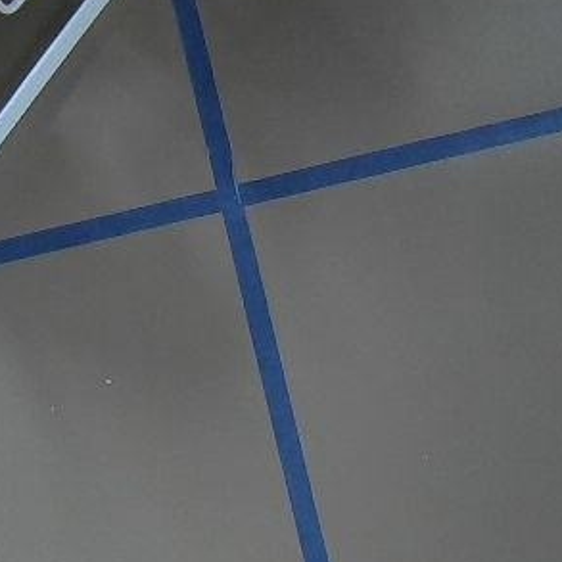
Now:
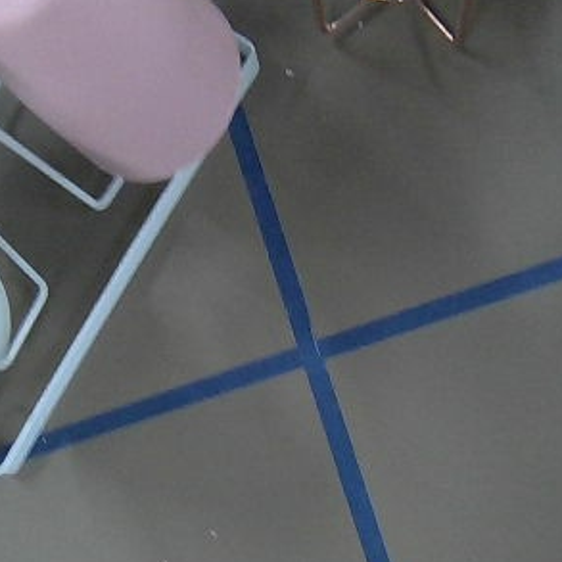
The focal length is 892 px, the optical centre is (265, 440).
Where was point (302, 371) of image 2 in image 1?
[219, 216]
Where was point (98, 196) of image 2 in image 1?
[9, 0]
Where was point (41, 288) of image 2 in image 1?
out of view
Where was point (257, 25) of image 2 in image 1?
out of view
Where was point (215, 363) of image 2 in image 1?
[124, 199]
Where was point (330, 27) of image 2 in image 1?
out of view
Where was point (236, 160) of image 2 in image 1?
out of view
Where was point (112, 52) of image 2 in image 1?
out of view
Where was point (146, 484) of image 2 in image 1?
[37, 325]
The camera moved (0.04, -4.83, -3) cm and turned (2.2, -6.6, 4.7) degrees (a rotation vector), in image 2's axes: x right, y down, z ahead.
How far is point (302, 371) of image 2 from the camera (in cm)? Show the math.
Same point in image 1: (219, 216)
Lens distortion: small
With the camera's turn undone = (219, 216) rotated by (-2.2, 6.6, -4.7) degrees = (305, 252)
Disparity in y = 252 - 371 = -119 px
Pixels from centre = 252 - 440 = -188 px
Depth = (focal length · move down - pixels from centre · move ahead) / disparity = (892 · (-4.83) - (-188) · (-3)) / (-119) = (-4308.36 - 564) / (-119) = -4872.36 / (-119) = 40.9 cm
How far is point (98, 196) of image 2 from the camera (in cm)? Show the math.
Same point in image 1: (9, 0)
Lens distortion: small
With the camera's turn undone = (9, 0) rotated by (-2.2, 6.6, -4.7) degrees = (89, 70)
Disparity in y = 70 - 196 = -126 px
Pixels from centre = 70 - 440 = -370 px
Depth = (focal length · move down - pixels from centre · move ahead) / disparity = (892 · (-4.83) - (-370) · (-3)) / (-126) = (-4308.36 - 1110) / (-126) = -5418.36 / (-126) = 43.0 cm
